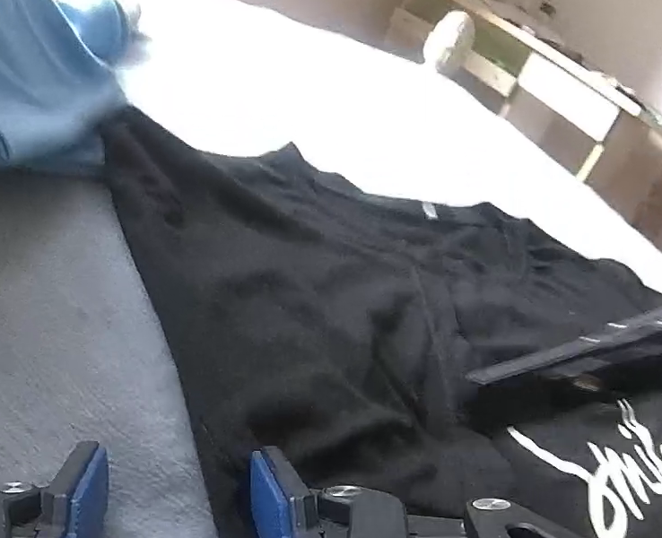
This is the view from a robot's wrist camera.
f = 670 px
The 3D distance between the point at (466, 294) and the point at (297, 34) comes to 57.5 centimeters.
The photo places the point at (210, 149) at a depth of 34.4 centimeters.
In camera coordinates, the point at (466, 294) has a depth of 32.4 centimeters.
The point at (108, 378) has a depth from the camera of 16.7 centimeters.
Along the camera's viewing axis, the point at (297, 34) is 80.0 centimeters out.
